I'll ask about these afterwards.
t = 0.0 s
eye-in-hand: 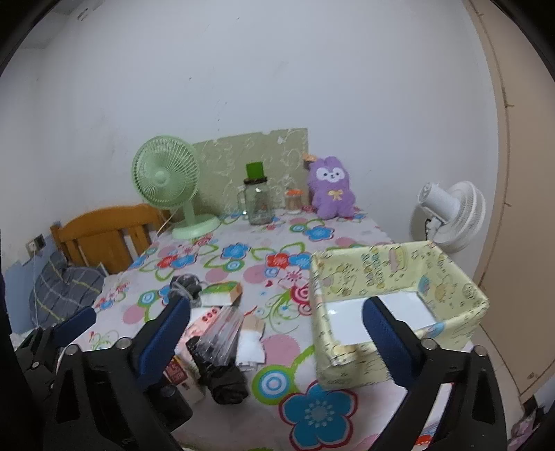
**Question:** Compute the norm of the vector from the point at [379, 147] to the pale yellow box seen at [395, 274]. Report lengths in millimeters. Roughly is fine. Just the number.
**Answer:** 586

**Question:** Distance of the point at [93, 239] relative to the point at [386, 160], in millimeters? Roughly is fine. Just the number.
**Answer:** 1388

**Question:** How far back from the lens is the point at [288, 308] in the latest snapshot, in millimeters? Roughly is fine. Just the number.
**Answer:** 330

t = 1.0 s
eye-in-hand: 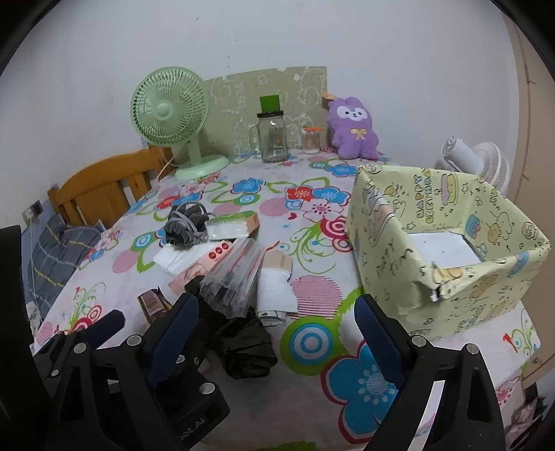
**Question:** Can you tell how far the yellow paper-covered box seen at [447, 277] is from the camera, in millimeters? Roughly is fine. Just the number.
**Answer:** 79

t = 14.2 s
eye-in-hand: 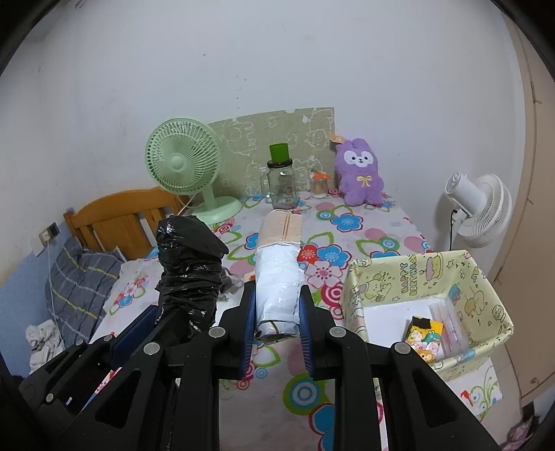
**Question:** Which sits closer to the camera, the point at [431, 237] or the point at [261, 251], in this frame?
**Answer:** point at [261, 251]

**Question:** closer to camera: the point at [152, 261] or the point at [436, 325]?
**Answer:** point at [436, 325]

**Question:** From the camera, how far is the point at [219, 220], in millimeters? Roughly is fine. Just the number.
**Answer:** 622

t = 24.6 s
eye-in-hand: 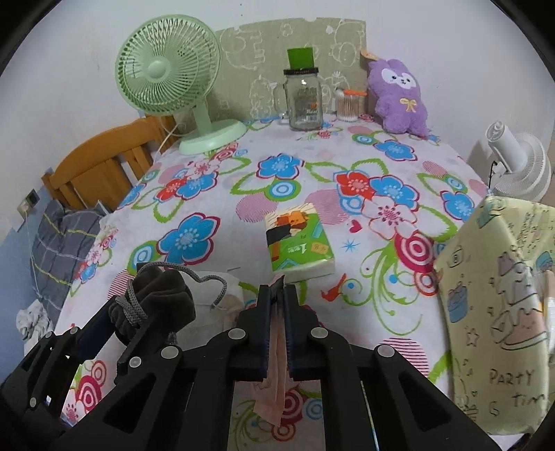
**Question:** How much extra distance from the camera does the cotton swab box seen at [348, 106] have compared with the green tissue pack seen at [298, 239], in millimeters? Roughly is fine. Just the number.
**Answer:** 226

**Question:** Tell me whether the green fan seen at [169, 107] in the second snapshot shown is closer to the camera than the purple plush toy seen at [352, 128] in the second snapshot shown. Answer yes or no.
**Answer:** Yes

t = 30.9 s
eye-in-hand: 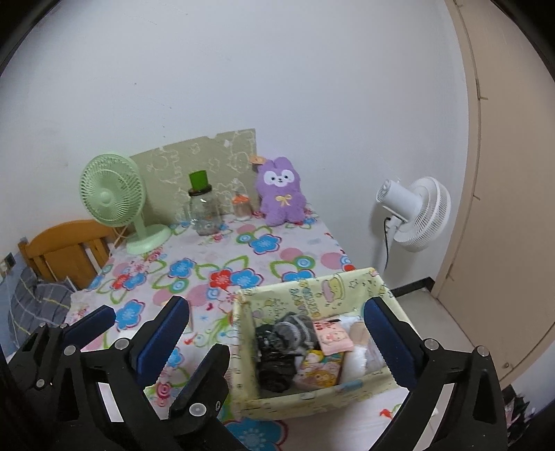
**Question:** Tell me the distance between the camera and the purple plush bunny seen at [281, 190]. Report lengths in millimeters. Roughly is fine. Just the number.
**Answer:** 611

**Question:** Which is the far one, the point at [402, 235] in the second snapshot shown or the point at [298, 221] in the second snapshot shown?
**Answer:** point at [298, 221] in the second snapshot shown

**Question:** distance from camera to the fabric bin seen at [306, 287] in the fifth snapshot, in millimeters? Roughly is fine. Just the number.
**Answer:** 275

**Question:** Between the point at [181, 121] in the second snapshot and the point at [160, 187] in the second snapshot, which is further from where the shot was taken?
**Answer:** point at [160, 187] in the second snapshot

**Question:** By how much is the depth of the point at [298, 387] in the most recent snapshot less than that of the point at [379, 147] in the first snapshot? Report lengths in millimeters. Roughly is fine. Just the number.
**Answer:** 460

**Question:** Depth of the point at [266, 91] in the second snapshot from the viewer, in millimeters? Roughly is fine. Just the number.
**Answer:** 555

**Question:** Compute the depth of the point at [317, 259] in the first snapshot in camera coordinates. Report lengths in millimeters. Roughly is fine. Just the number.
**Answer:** 275

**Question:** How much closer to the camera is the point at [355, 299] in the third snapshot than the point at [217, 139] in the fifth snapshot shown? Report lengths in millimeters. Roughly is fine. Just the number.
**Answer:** 414

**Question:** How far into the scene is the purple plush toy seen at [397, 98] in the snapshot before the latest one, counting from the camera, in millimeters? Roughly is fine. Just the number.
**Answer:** 334

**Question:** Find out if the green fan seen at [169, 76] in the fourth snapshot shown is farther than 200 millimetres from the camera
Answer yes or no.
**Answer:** Yes

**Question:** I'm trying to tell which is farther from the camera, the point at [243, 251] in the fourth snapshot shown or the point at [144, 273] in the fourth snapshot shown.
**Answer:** point at [243, 251] in the fourth snapshot shown

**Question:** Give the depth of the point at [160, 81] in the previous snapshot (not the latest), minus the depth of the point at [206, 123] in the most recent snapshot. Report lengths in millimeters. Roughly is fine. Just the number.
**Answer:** -332

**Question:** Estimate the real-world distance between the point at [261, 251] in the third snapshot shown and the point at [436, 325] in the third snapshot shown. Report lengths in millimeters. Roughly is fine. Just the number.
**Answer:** 257

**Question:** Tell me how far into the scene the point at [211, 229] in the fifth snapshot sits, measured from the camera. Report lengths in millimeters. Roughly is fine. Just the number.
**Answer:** 613

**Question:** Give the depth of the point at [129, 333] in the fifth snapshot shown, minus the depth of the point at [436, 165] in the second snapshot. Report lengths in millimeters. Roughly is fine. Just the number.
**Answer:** -335

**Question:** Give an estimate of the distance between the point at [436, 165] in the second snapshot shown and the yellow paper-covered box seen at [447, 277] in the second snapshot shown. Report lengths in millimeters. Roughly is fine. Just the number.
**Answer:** 858

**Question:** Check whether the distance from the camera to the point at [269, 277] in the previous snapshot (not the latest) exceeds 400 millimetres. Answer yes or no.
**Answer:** No

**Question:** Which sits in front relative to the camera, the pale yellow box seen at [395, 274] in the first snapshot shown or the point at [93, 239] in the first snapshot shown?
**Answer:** pale yellow box seen at [395, 274] in the first snapshot shown

